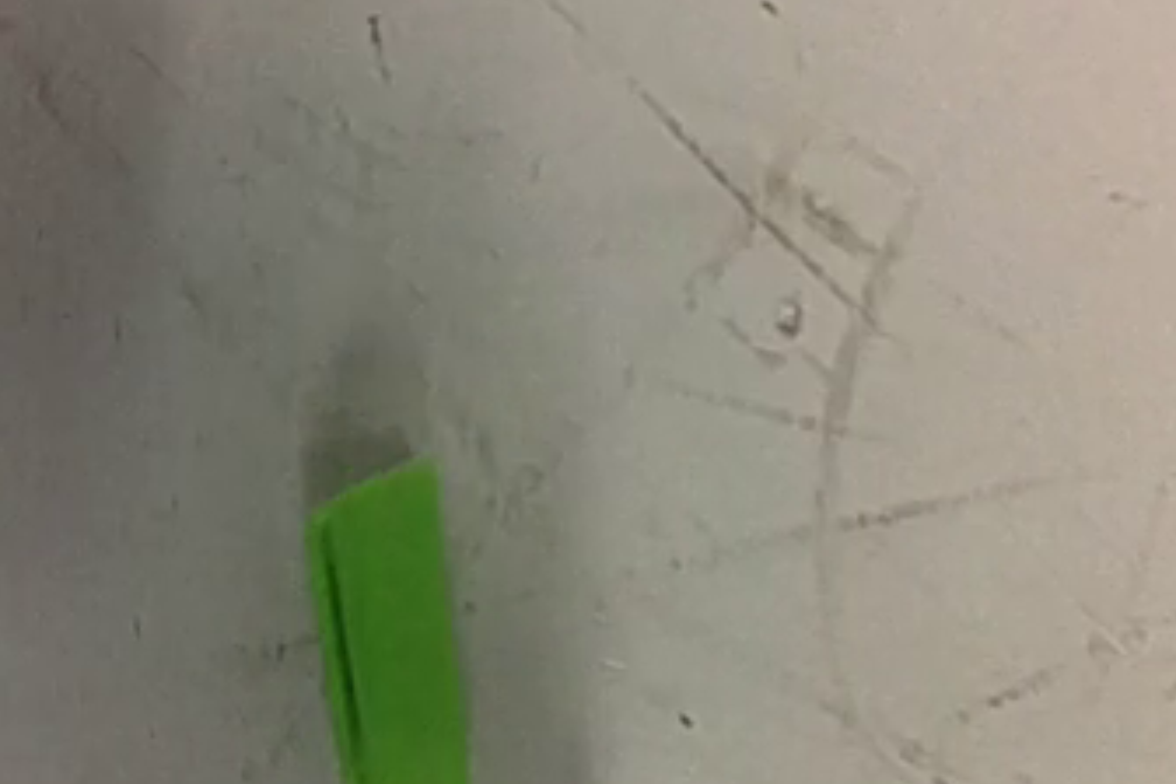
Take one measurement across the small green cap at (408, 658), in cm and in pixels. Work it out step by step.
True size ≈ 1.6 cm
Opposite edges: (322, 668), (457, 653)
Size in pixels = √((457 − 322)² + (668 − 653)²) = 136 px
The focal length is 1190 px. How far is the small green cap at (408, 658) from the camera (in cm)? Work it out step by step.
Distance = focal length × true size / size in pixels = 1190 × 1.6 / 136 = 14.0 cm
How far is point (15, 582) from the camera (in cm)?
13.4
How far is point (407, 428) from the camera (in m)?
0.142
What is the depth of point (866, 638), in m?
0.149
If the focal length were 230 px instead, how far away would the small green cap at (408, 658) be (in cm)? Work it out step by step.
Distance = focal length × true size / size in pixels = 230 × 1.6 / 136 = 2.7 cm
